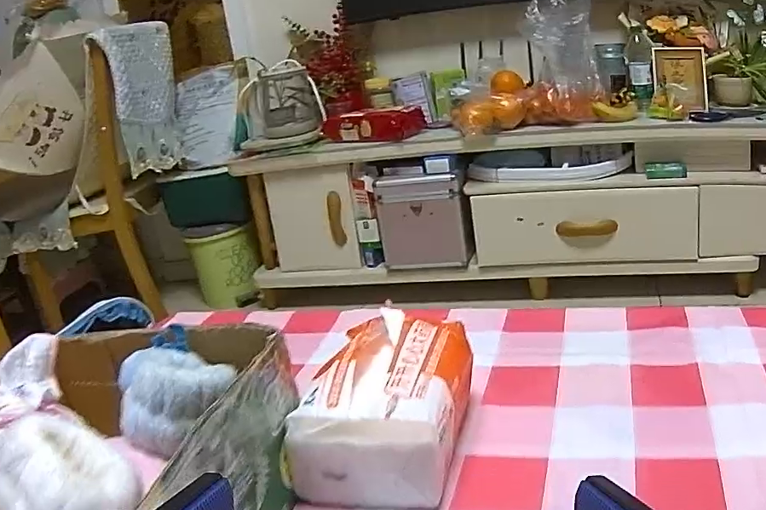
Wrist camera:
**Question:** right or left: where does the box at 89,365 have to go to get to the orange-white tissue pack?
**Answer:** Right.

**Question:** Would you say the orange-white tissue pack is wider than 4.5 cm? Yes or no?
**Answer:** Yes.

